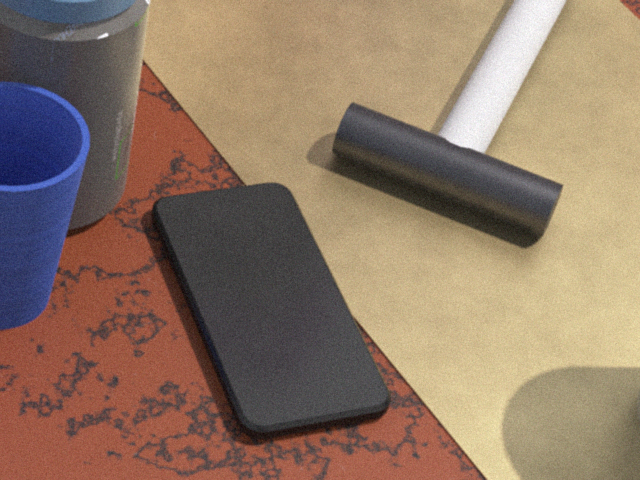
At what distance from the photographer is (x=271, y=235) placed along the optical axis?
0.911 meters

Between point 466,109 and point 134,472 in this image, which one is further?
point 466,109

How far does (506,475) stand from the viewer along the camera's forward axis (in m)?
0.843

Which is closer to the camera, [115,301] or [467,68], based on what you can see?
[115,301]

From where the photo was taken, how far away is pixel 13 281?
830mm

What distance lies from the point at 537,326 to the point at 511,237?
5.8cm

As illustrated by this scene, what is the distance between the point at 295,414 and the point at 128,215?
14.2 centimetres

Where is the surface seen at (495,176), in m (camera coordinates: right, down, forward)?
(0.084, -0.030, 0.940)

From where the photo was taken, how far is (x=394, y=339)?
889mm

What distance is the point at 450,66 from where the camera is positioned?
40.71 inches

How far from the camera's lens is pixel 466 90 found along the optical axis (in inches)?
38.92

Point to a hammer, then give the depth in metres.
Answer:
(467, 132), 0.959 metres

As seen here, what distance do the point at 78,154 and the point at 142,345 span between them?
0.096 meters

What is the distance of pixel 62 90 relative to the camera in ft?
2.739

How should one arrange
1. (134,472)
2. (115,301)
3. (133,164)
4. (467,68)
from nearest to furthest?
(134,472) < (115,301) < (133,164) < (467,68)

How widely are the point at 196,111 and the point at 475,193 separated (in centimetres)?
14.5

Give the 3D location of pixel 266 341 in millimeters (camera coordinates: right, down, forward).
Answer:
(-23, 44, 864)

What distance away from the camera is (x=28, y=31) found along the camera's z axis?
2.673 feet
